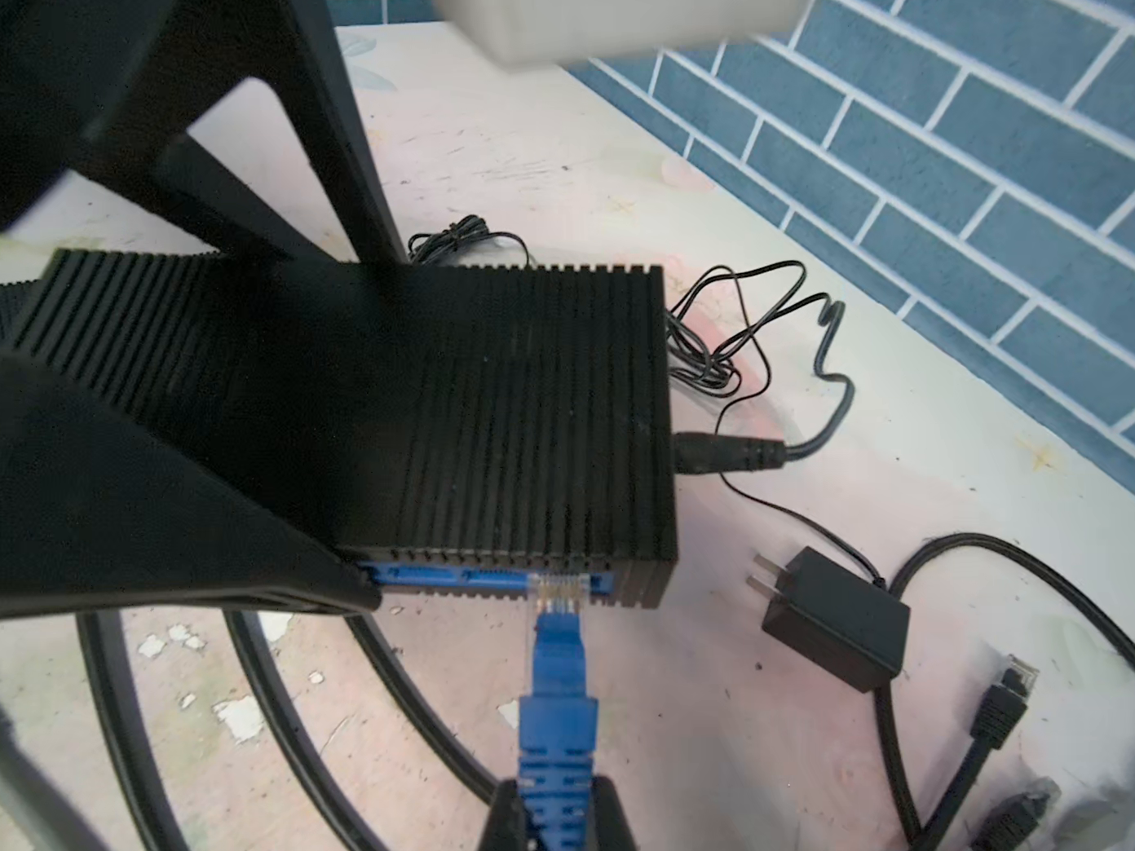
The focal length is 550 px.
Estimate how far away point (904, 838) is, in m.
0.21
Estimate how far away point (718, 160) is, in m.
0.52
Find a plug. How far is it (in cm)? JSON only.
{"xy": [832, 616], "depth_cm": 22.7}
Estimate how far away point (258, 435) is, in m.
0.11
